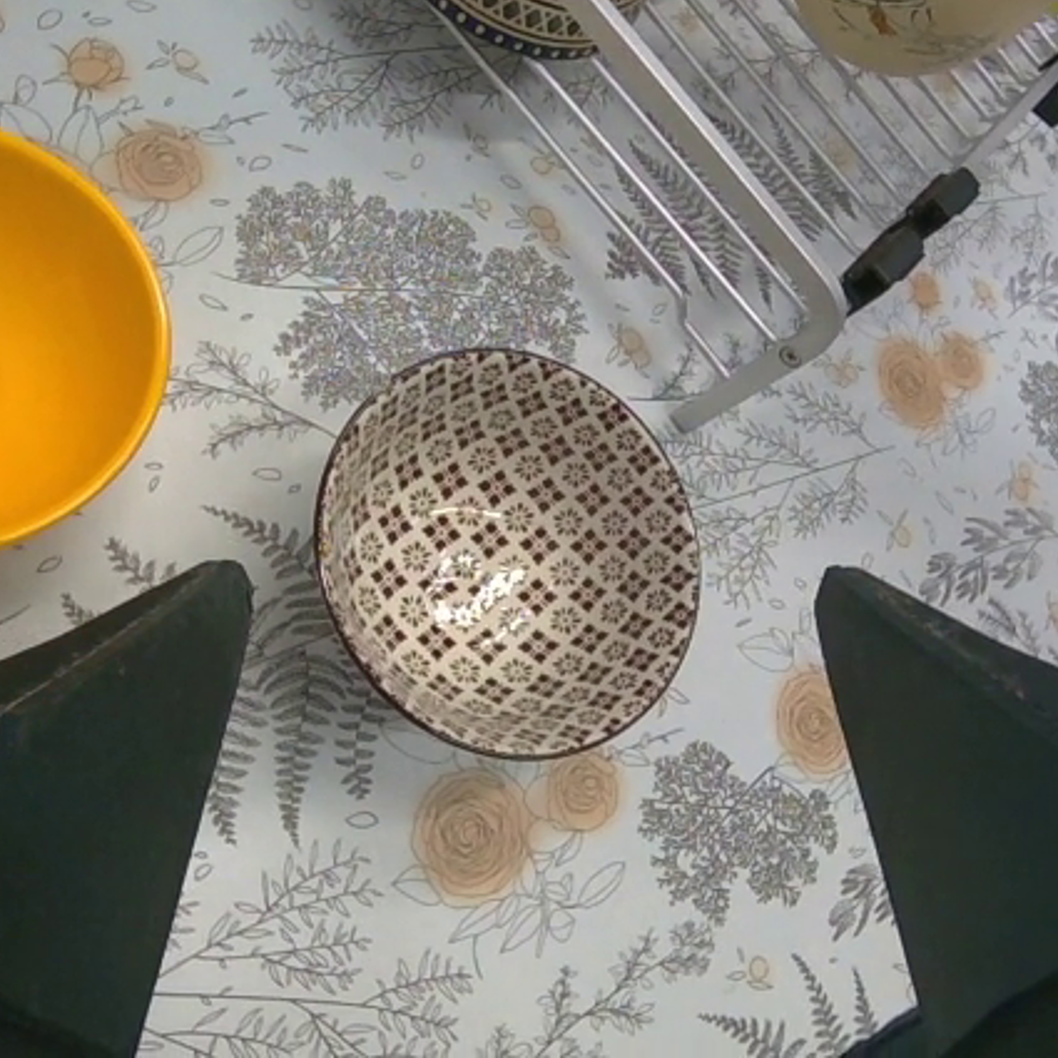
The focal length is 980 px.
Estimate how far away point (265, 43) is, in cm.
35.0
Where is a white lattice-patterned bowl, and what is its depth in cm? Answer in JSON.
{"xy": [506, 548], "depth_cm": 32.3}
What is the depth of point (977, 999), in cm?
9.7
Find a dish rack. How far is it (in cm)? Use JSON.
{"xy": [785, 222], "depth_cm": 30.3}
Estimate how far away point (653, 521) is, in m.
0.30
